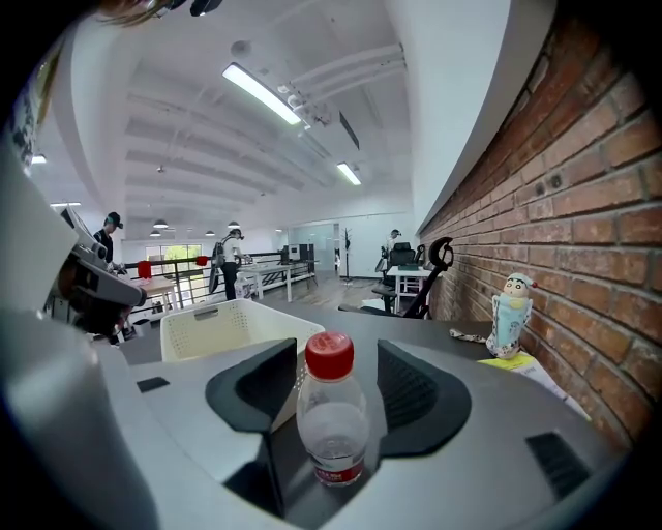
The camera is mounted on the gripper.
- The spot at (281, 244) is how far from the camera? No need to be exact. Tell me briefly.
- From the lens, the spot at (281, 244) is about 212 in away.
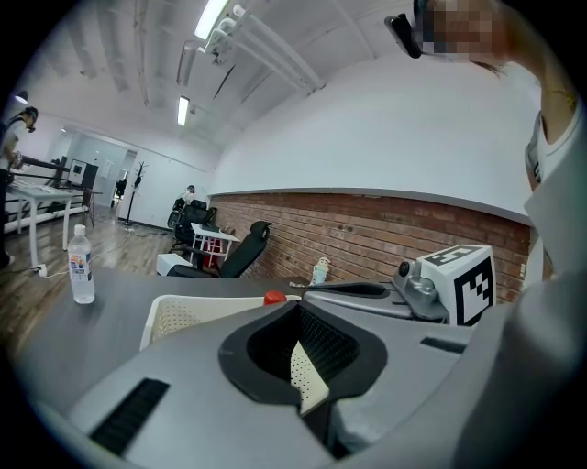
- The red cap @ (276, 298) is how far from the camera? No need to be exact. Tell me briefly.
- From the lens, the red cap @ (276, 298) is about 7 in away.
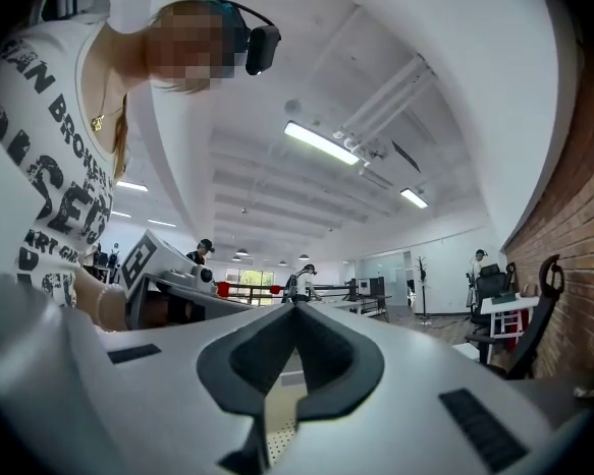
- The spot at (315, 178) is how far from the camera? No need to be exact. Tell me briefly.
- From the lens, the spot at (315, 178) is about 136 in away.
